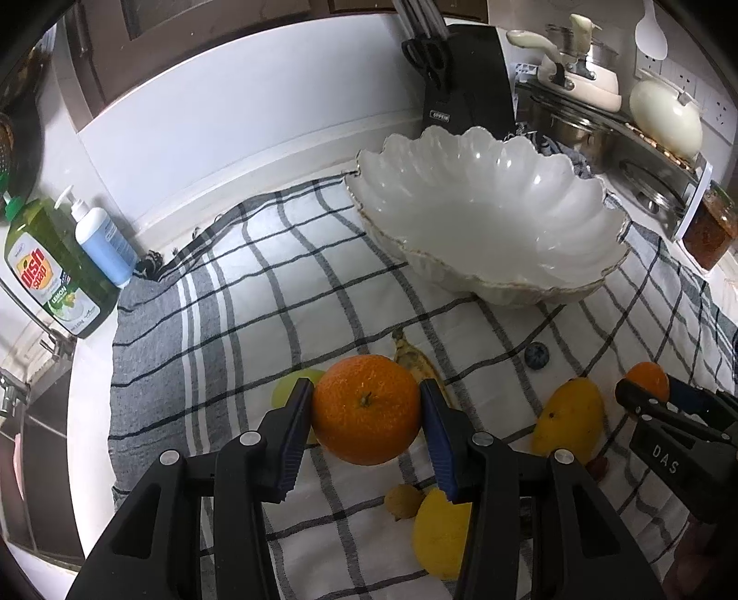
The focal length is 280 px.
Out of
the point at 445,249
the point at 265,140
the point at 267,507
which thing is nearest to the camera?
the point at 267,507

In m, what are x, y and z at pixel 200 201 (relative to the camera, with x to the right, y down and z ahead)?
(-0.248, -0.170, 0.351)

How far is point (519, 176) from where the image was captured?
11.56 inches

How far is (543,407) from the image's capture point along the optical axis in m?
0.171

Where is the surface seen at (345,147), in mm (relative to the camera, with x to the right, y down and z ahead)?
(-32, -266, 398)

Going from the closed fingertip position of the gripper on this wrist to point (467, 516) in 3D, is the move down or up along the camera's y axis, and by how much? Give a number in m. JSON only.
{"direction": "down", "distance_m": 0.062}

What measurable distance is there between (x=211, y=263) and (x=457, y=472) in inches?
13.53

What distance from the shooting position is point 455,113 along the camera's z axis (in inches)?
12.66

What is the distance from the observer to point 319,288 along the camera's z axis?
0.262 m

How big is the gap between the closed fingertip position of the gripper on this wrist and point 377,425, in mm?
40

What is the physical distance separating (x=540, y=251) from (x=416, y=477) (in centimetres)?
23.9

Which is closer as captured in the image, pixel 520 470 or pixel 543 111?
pixel 520 470

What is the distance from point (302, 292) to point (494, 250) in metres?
0.191

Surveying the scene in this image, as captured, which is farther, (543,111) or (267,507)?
(543,111)

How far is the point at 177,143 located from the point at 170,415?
0.350m

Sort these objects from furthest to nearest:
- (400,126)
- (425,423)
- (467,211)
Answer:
(400,126), (467,211), (425,423)

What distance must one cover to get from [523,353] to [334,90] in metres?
0.425

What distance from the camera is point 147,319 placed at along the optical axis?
27.1 centimetres

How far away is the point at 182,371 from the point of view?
227 millimetres

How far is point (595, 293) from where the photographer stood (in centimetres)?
21.7

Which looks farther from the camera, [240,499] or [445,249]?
[445,249]

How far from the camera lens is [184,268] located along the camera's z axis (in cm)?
30.5

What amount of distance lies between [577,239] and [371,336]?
0.798 ft

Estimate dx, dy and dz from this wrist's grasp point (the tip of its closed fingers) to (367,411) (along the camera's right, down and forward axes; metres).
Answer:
(0.001, -0.001, -0.037)

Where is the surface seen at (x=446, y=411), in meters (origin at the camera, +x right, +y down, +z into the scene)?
(0.027, 0.033, 0.089)

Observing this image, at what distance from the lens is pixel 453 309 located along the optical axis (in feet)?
0.757

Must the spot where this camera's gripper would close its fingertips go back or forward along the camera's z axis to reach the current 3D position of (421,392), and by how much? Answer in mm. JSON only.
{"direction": "back", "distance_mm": 26}
